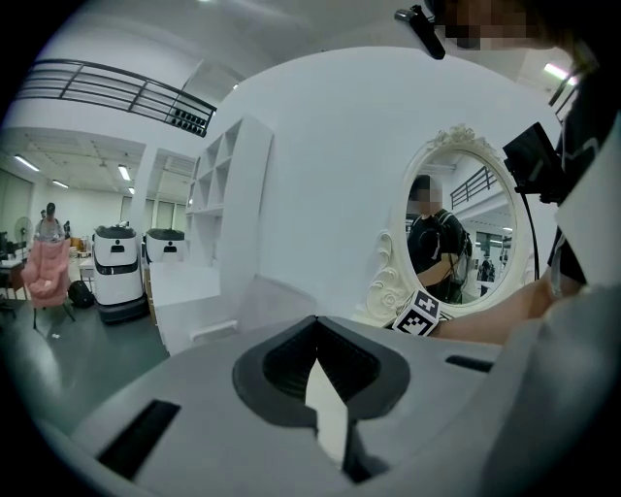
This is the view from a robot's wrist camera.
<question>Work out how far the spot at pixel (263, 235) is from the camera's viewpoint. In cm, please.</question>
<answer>~90.0cm</answer>
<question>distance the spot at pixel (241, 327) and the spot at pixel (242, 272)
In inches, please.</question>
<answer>~13.1in</answer>
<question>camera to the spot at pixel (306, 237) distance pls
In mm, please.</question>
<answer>~728mm</answer>
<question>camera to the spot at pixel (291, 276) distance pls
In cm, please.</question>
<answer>~76.8cm</answer>
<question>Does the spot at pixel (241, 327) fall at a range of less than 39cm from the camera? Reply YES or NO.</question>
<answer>NO</answer>
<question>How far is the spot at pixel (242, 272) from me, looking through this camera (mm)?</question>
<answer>~838mm</answer>
